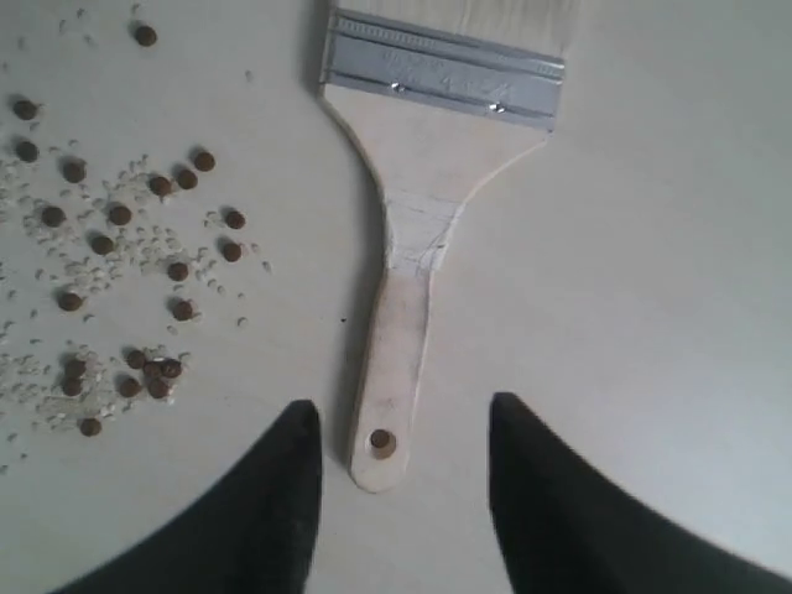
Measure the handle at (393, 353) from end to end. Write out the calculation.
Real size ≈ 9.9 cm
Endpoints: (373, 492), (406, 273)
Apparent size = sqrt((406 - 373)^2 + (492 - 273)^2) = 221 px
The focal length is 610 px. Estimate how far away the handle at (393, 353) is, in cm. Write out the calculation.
Distance = focal length * real size / apparent size = 610 * 9.9 / 221 = 27.3 cm
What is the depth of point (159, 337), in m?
0.255
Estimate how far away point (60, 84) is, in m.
0.235
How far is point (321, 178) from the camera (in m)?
0.251
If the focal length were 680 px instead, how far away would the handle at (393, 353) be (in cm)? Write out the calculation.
Distance = focal length * real size / apparent size = 680 * 9.9 / 221 = 30.5 cm
